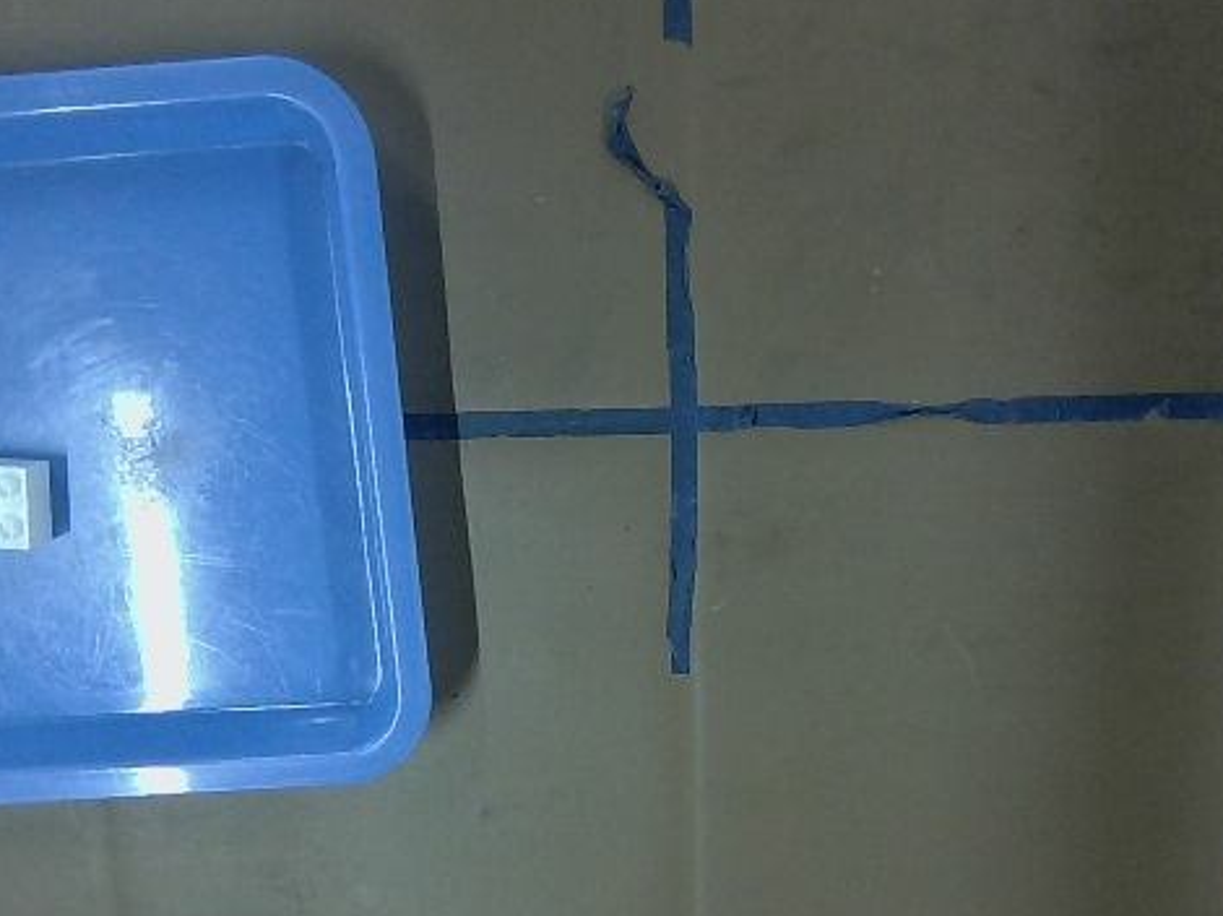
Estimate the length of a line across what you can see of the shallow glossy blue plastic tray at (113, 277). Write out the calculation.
True size: about 26.4 cm
Opposite edges: (58, 74), (98, 794)
Size in the image = sqrt((98 - 58)^2 + (794 - 74)^2) = 721 px
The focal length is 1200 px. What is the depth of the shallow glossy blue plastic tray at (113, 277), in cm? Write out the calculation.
Depth = focal length * true size / size in the image = 1200 * 26.4 / 721 = 43.9 cm
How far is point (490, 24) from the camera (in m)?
0.428
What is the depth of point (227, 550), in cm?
47.3
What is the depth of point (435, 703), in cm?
48.5
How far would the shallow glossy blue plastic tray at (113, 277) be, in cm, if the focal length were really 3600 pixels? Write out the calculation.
Depth = focal length * true size / size in the image = 3600 * 26.4 / 721 = 131.8 cm
